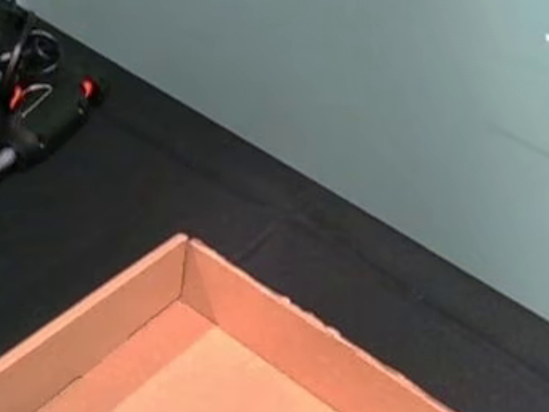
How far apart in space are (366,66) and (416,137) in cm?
8.7

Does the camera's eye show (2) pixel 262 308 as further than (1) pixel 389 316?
No

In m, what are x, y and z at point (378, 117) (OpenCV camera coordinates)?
(0.106, -0.090, 0.680)

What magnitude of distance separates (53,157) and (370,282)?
7.70 inches

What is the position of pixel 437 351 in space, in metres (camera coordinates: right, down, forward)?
(0.081, 0.073, 0.316)

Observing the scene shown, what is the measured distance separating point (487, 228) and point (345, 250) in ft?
1.137

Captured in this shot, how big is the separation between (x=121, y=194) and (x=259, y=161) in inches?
3.68

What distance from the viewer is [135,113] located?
1.373 ft

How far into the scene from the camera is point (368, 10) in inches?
25.08

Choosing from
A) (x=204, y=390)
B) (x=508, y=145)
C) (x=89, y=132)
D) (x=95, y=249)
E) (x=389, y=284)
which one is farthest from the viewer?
(x=508, y=145)

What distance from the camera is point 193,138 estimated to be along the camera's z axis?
1.343 feet

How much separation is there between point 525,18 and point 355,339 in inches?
14.46

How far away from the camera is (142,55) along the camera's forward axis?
86.1 centimetres

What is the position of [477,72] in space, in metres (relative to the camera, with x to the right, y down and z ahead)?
(0.180, -0.117, 0.599)

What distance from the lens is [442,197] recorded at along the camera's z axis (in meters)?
0.674

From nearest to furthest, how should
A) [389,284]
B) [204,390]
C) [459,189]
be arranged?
[204,390], [389,284], [459,189]

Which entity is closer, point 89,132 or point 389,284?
point 389,284

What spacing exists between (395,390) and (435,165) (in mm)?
443

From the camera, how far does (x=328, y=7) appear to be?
660 mm

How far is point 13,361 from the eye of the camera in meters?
0.214

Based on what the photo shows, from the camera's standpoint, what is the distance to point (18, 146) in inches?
13.49

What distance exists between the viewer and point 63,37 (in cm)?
47.4

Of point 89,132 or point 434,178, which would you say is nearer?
point 89,132
